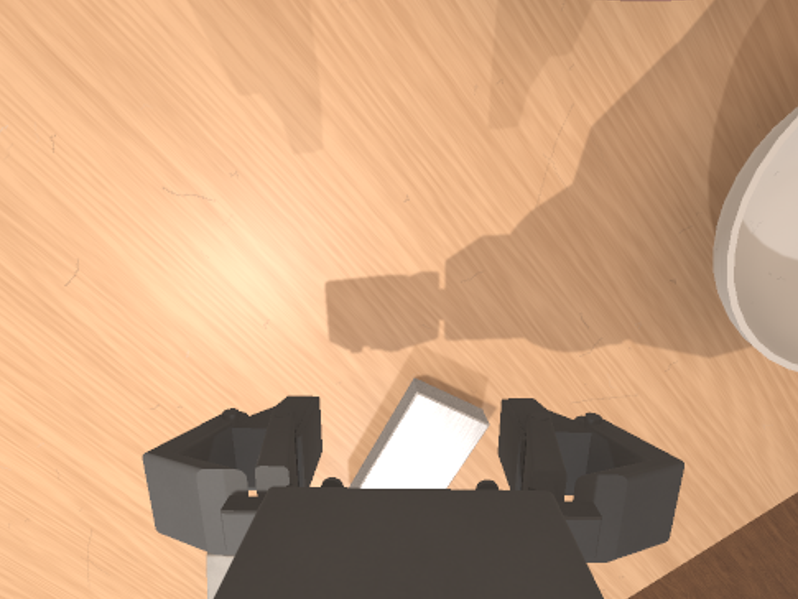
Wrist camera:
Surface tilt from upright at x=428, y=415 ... 90 degrees
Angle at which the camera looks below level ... 74 degrees
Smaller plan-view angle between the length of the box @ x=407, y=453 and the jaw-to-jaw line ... 62 degrees
